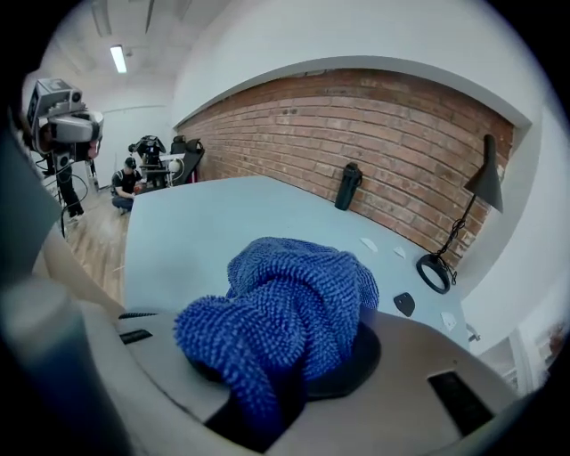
Am I right that the surface at 335,187 is closer to the camera than the surface at 215,157, or not? Yes or no?
yes
Am I right that the surface at 292,159 is closer to the camera than the surface at 379,180, or not? Yes or no?
no
Am I right that the surface at 331,118 is closer to the camera than the surface at 206,162, or not? Yes or no?
yes
How far does the camera sit from the surface at 206,154? Round it.
approx. 165 centimetres
